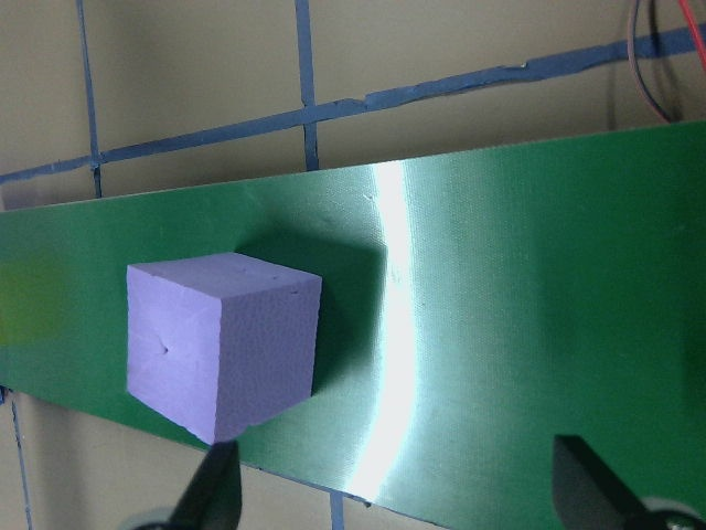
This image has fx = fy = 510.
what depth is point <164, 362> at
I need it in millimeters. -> Roughly 215 millimetres.
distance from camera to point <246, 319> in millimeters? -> Roughly 202 millimetres.
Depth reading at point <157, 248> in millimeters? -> Roughly 299 millimetres.
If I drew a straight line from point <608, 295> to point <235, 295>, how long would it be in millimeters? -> Roughly 132 millimetres.
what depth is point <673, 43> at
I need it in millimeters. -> Roughly 203 millimetres.
